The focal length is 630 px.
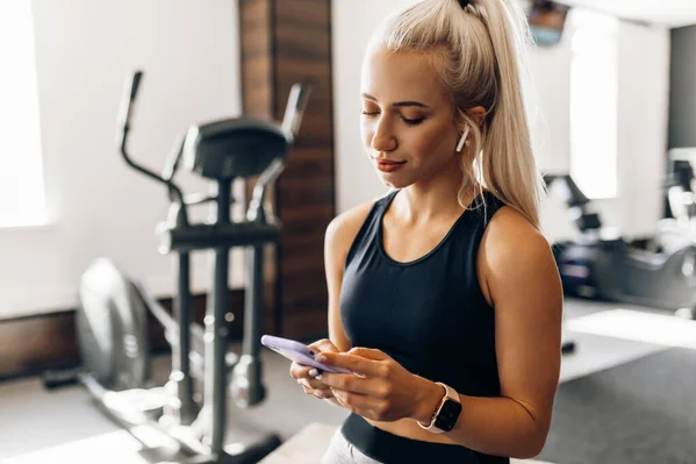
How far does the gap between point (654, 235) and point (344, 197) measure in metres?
4.72

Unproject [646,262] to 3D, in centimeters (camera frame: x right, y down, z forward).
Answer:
(244, 25, 512)

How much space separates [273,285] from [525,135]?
3315 millimetres

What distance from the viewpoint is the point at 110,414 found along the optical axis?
2926 millimetres

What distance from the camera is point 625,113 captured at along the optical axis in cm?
717

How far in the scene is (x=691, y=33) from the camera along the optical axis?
7.45 meters

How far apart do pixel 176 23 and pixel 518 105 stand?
3465mm

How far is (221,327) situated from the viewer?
2.35 m

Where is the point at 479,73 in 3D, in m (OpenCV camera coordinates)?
(0.20, -0.24, 0.94)

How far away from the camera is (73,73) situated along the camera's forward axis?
11.8 feet

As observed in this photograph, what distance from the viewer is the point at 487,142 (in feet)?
3.22

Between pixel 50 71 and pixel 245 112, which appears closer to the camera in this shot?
pixel 50 71

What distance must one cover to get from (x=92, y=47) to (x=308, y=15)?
138 cm

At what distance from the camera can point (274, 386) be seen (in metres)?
3.37

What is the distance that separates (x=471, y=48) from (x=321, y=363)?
503mm

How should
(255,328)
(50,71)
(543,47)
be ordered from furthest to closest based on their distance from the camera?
(543,47)
(50,71)
(255,328)

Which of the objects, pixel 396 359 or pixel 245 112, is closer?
pixel 396 359

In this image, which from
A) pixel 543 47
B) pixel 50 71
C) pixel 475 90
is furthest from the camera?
pixel 543 47

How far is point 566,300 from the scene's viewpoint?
5.64 metres

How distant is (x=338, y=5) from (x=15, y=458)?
3.40m

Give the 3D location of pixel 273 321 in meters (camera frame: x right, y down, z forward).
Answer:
(-0.50, 0.60, 4.22)

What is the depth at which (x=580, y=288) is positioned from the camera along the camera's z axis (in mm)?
5600

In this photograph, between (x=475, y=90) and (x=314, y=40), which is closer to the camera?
(x=475, y=90)
